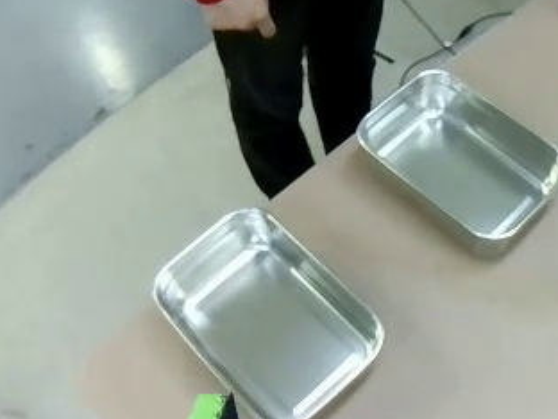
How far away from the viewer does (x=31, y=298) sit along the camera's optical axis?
1659mm

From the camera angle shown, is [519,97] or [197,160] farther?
[197,160]

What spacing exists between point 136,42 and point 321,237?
65.48 inches

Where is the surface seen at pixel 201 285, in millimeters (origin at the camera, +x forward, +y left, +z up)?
(596, 73, -69)

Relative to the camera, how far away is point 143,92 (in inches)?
77.28

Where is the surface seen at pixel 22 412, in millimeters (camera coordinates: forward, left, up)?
(1496, 657, -494)

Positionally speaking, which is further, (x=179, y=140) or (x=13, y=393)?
(x=179, y=140)

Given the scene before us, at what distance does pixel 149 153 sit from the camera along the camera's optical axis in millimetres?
1836

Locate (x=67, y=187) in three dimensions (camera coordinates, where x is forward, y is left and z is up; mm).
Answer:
(1826, 618, 67)

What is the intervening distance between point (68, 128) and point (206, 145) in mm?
474

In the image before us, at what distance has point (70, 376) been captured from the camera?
1.530 metres

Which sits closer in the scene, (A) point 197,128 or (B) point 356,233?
(B) point 356,233

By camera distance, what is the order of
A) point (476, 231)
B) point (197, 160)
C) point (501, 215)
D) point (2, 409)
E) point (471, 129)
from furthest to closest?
point (197, 160) → point (2, 409) → point (471, 129) → point (501, 215) → point (476, 231)

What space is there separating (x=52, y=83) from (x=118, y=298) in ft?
2.773

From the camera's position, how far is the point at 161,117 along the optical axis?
6.230 feet

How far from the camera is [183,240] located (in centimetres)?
167.1

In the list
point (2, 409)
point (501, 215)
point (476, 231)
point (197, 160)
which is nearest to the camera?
point (476, 231)

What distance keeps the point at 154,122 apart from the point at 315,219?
4.446 feet

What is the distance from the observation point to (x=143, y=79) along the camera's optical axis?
6.518 ft

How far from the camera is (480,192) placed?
0.612 metres

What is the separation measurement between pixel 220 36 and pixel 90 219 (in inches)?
33.71

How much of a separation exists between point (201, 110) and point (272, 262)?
134.6 centimetres

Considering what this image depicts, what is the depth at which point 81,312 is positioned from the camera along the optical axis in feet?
5.297
